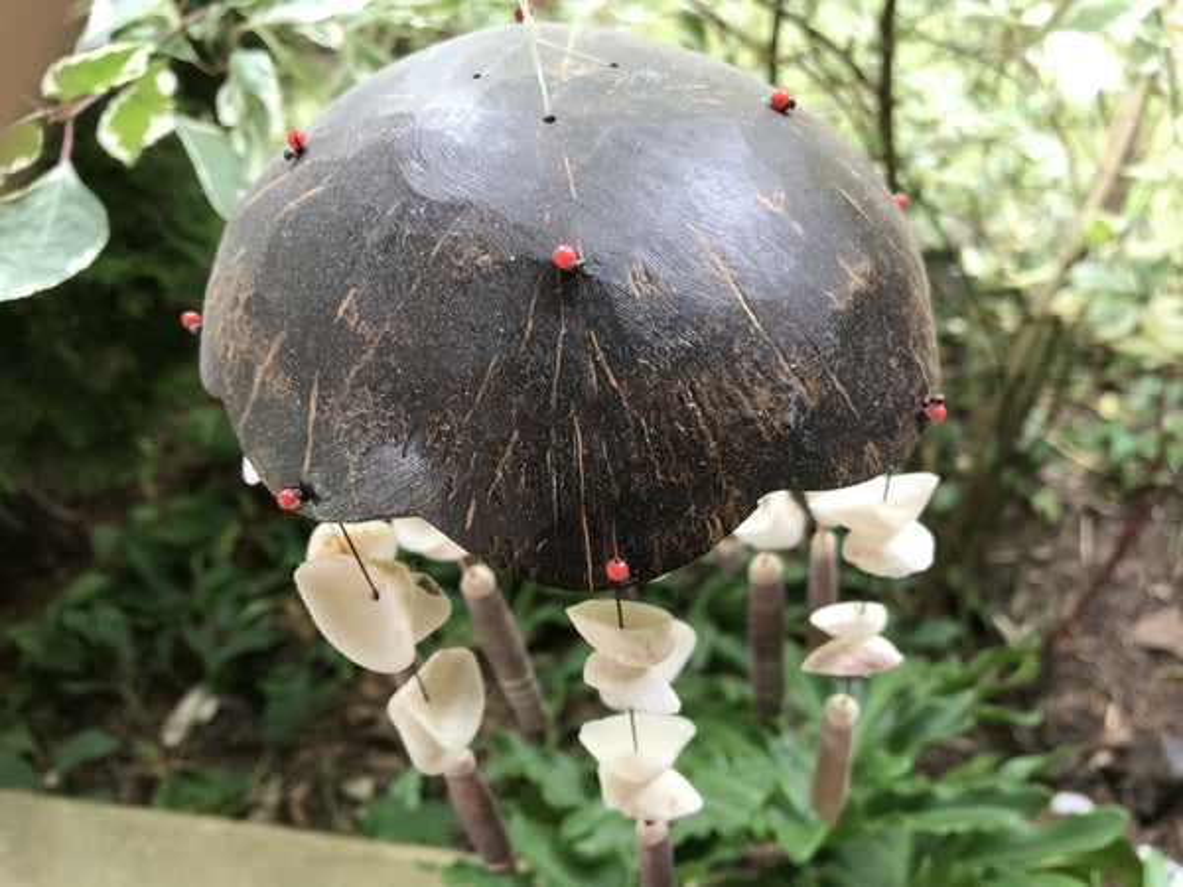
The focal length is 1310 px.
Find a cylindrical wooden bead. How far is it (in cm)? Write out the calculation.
Position in the image: (503, 647)
Edges: (470, 564), (539, 734)
Apparent size = sqrt((539 - 470)^2 + (734 - 564)^2) = 183 px
Real size ≈ 4.2 cm
Depth = focal length * real size / apparent size = 1310 * 4.2 / 183 = 30.1 cm
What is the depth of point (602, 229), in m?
0.20
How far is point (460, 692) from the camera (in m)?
0.26
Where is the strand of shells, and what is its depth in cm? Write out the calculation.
Position in the image: (387, 643)
Edges: (332, 525), (513, 868)
Apparent size = sqrt((513 - 332)^2 + (868 - 525)^2) = 388 px
Real size ≈ 7.4 cm
Depth = focal length * real size / apparent size = 1310 * 7.4 / 388 = 25.0 cm
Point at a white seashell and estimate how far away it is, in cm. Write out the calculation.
Position in the image: (367, 614)
Edges: (296, 576), (428, 633)
Apparent size = sqrt((428 - 296)^2 + (633 - 576)^2) = 144 px
Real size ≈ 2.6 cm
Depth = focal length * real size / apparent size = 1310 * 2.6 / 144 = 23.7 cm
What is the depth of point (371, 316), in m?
0.20
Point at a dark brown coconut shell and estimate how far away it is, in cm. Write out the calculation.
Position in the image: (556, 363)
Edges: (208, 298), (929, 316)
Apparent size = sqrt((929 - 208)^2 + (316 - 298)^2) = 721 px
Real size ≈ 11.3 cm
Depth = focal length * real size / apparent size = 1310 * 11.3 / 721 = 20.5 cm
